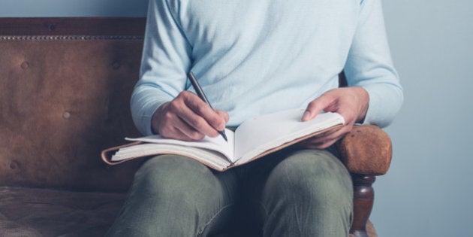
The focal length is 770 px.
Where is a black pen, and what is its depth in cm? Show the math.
Location: (203, 96)
Endpoints: (189, 71), (227, 141)
Apparent span = sqrt((227 - 189)^2 + (141 - 71)^2) = 80 px
True span ≈ 12.9 cm
Distance from the camera = focal length * true span / apparent span = 770 * 12.9 / 80 = 124.2 cm
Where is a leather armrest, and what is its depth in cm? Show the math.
Location: (366, 150)
Endpoints: (337, 143), (391, 157)
Apparent span = sqrt((391 - 337)^2 + (157 - 143)^2) = 56 px
True span ≈ 8.9 cm
Distance from the camera = focal length * true span / apparent span = 770 * 8.9 / 56 = 122.4 cm
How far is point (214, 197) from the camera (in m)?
1.183
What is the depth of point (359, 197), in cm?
126.0
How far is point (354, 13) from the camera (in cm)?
146.0
